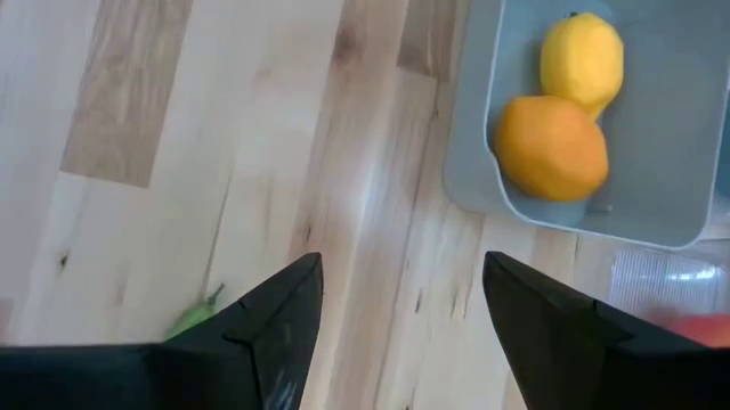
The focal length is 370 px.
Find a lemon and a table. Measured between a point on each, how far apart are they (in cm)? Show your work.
Lemon: pixel (582, 51), depth ≈ 23.6 cm
Table: pixel (229, 137), depth ≈ 22.7 cm
Offset in the image plane ≈ 22.8 cm
Depth offset = 23.6 - 22.7 = 0.9 cm
Distance = √(offset in the image plane² + depth offset²) = √(22.8² + 0.9²) = 22.8 cm
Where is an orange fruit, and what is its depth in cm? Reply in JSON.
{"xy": [550, 146], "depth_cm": 22.0}
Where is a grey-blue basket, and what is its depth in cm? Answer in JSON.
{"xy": [639, 171], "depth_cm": 25.3}
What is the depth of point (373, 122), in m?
0.249
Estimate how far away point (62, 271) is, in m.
0.206
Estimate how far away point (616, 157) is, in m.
0.272
